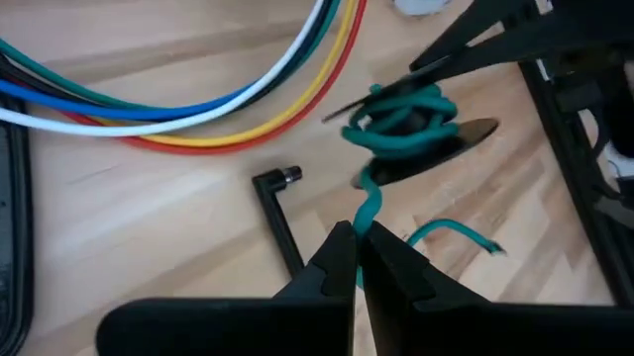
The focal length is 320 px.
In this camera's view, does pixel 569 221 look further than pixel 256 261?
Yes

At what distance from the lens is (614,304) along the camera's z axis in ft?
1.511

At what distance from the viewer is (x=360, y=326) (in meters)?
0.223

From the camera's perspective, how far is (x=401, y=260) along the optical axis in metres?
0.074

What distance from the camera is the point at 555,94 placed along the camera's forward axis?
417mm

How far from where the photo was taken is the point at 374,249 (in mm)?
80

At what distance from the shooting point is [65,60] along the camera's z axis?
0.160 m

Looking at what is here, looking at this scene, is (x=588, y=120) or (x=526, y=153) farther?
(x=588, y=120)

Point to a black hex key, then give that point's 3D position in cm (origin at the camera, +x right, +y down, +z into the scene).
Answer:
(277, 214), at (-2.6, 2.0, 19.8)

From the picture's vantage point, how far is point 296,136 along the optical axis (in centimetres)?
22.4

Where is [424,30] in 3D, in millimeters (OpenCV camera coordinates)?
(107, -155, 327)

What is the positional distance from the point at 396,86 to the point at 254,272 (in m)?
0.132

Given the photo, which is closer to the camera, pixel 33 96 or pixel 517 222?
pixel 33 96

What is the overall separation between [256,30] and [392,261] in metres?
0.202

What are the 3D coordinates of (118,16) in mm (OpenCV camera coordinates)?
(-112, -92, 176)

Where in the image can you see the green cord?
(366,220)

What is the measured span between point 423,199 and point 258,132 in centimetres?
16.2

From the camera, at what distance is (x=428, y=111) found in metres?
0.135

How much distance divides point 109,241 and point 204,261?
47 millimetres
